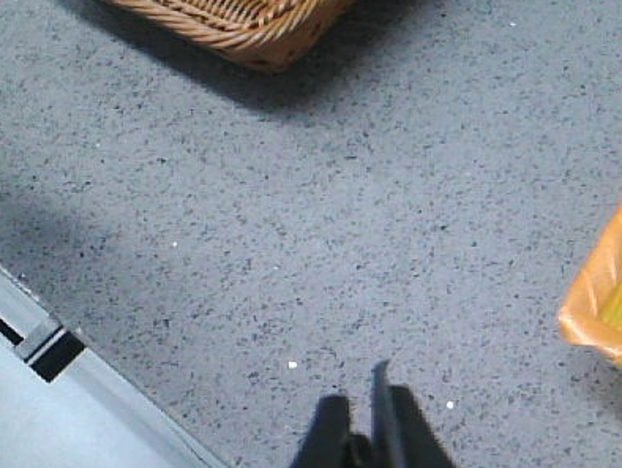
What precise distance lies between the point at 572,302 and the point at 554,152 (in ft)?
0.489

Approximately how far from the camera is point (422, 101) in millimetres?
428

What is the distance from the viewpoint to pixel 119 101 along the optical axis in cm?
46.4

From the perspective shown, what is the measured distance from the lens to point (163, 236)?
15.91 inches

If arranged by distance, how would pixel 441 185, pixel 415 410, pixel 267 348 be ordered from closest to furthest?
pixel 415 410 → pixel 267 348 → pixel 441 185

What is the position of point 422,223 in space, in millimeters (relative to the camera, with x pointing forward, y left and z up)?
(383, -55, 5)

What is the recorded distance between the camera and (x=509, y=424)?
1.050 ft

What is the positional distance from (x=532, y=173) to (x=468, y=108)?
55 millimetres

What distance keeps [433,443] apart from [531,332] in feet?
0.866

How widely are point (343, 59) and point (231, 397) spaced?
0.212m

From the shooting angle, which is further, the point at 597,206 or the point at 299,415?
the point at 597,206

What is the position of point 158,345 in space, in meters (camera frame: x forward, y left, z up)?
(0.369, 0.071, -0.052)

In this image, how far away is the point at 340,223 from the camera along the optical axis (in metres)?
0.391

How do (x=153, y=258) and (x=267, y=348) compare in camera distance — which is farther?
(x=153, y=258)

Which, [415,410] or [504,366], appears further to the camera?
[504,366]

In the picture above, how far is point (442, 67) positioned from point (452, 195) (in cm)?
9.0

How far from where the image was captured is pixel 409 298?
36.1 centimetres

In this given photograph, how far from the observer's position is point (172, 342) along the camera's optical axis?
0.368m

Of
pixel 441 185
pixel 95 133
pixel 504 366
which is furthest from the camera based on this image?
pixel 95 133

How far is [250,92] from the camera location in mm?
452

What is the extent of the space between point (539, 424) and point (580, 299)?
0.077 m

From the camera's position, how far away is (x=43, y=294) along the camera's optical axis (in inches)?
15.57

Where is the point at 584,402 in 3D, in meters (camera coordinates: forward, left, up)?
(0.320, -0.114, -0.070)
